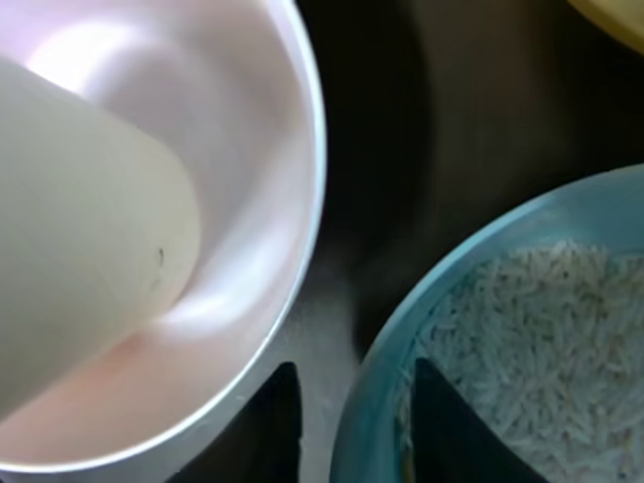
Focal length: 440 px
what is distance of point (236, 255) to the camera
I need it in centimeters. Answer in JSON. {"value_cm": 12.7}
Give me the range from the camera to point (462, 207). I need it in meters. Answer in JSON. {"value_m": 0.115}
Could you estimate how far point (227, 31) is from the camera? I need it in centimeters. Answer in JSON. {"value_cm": 12.4}
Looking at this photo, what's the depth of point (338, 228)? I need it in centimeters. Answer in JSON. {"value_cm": 12.1}
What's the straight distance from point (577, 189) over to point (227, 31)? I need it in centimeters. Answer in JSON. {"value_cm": 10.1}
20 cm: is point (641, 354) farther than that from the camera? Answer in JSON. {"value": false}
